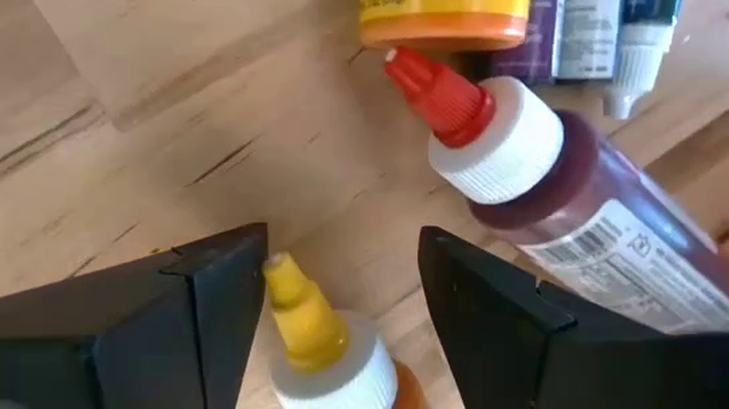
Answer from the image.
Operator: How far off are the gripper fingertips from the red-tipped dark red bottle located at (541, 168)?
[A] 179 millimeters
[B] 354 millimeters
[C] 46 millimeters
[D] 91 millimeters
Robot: C
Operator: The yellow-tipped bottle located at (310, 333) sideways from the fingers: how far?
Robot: 10 millimeters to the left
